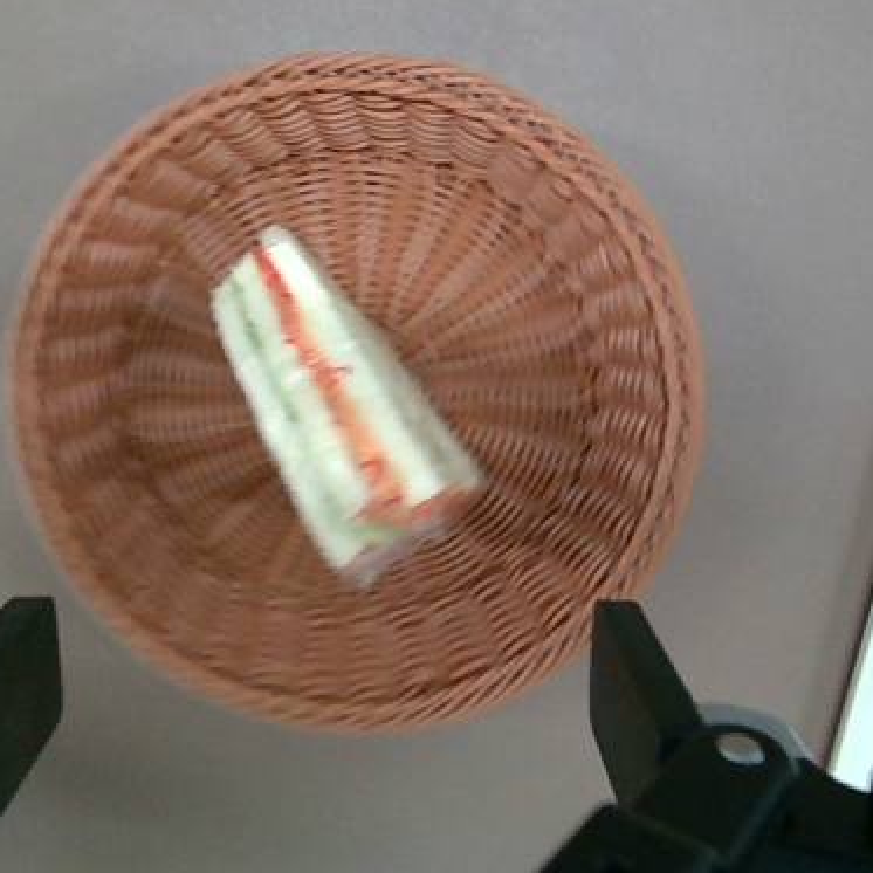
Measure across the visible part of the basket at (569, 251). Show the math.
Physical span ≈ 28.8 cm
Edge pixels: (119, 626), (596, 150)
Span in the image = √((596 - 119)² + (626 - 150)²) = 674 px
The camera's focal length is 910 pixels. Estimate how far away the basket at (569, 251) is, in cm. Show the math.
Depth = focal length · physical span / span in the image = 910 · 28.8 / 674 = 38.9 cm
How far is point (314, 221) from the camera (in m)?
0.409
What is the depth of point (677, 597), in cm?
44.8
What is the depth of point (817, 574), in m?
0.446
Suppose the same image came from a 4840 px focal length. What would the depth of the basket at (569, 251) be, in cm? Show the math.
Depth = focal length · physical span / span in the image = 4840 · 28.8 / 674 = 206.8 cm
